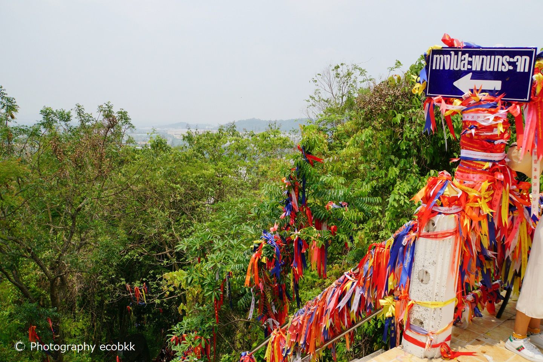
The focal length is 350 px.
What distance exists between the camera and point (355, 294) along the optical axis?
2.51m

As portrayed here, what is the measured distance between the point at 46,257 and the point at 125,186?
2257 mm

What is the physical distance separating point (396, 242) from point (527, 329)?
3.22 feet

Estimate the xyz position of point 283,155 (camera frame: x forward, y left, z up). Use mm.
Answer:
(10930, -356, 777)

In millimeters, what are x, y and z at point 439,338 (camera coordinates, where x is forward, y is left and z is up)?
(2143, -1020, -954)

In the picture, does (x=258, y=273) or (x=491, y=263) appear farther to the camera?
(x=258, y=273)

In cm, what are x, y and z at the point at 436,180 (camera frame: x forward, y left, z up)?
(215, -101, 1)

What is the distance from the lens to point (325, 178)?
12.0 feet

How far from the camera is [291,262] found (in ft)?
12.5

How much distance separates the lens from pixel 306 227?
371 cm

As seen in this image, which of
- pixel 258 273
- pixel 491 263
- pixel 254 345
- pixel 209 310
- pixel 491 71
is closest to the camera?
pixel 491 71

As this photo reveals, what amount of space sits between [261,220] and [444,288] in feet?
7.19

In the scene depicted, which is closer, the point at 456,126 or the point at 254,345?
the point at 456,126

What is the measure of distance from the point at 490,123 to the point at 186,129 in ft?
36.3

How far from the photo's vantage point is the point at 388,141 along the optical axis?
15.4ft

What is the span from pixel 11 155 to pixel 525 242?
8.73m

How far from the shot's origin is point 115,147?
9680 millimetres

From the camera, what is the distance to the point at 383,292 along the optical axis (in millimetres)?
2361

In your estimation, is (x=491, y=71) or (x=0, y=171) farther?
(x=0, y=171)

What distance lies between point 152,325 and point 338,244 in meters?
9.90

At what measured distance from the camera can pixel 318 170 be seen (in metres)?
4.51

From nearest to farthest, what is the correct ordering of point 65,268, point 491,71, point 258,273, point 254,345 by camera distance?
1. point 491,71
2. point 258,273
3. point 254,345
4. point 65,268

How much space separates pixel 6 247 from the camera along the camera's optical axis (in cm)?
637
